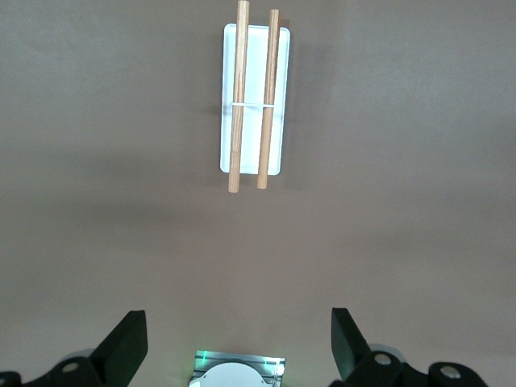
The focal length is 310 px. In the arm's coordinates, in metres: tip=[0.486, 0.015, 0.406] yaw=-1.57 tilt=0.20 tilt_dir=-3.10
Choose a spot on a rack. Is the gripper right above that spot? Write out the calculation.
Rack: pixel (251, 96)
Where the gripper would land: (252, 168)
Gap right in the image ~ 0.003 m
Gap up in the image ~ 0.121 m
Image right, in the arm's axes = (cos(yaw), sin(yaw)) = (cos(-1.57), sin(-1.57)) = (0.001, -1.000)
Image up, in the arm's axes = (-sin(yaw), cos(yaw)) = (1.000, 0.001)
Move = gap right * image right + gap up * image up = 0.003 * (0.001, -1.000) + 0.121 * (1.000, 0.001) = (0.121, -0.003) m
Target = tip + move = (0.486, 0.015) + (0.121, -0.003) = (0.607, 0.012) m
Distance to move = sqrt(0.121**2 + (-0.003)**2) = 0.121 m
Lined up (within 0.02 m)? 0.121 >= 0.02, so no
